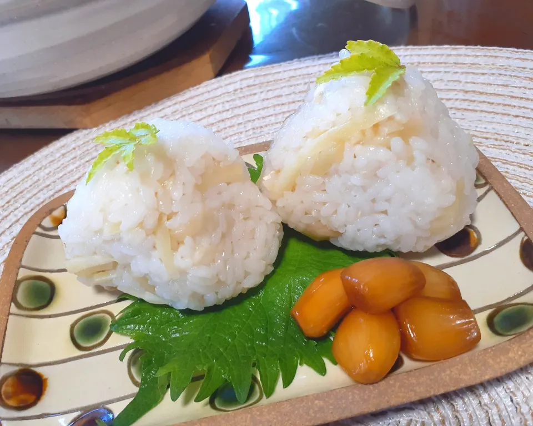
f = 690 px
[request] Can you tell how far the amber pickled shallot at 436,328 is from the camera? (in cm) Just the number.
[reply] 21.6
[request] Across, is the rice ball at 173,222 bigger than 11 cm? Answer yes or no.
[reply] no
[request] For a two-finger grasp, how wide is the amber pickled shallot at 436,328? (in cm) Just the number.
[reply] 1.9
